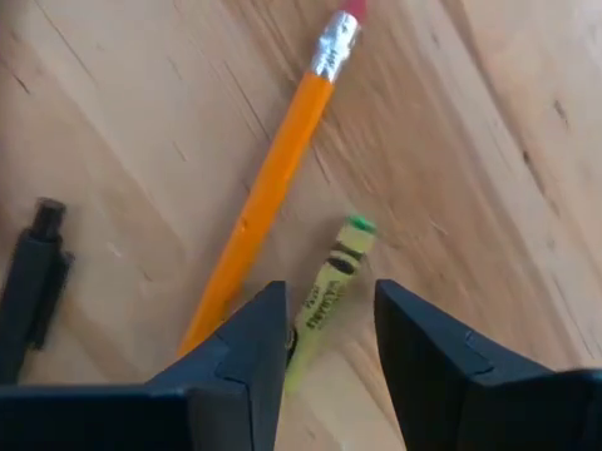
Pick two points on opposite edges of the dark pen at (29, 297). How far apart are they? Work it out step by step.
Physical size ≈ 1.4 cm
Opposite edges: (3, 289), (56, 305)
Size in pixels = √((56 - 3)² + (305 - 289)²) = 55 px
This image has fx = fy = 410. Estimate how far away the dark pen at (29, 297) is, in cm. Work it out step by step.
Distance = focal length · physical size / size in pixels = 410 · 1.4 / 55 = 10.4 cm
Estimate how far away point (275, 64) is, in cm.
9.9
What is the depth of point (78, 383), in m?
0.116
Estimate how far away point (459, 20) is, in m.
0.099
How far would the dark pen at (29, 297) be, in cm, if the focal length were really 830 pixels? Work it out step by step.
Distance = focal length · physical size / size in pixels = 830 · 1.4 / 55 = 21.1 cm
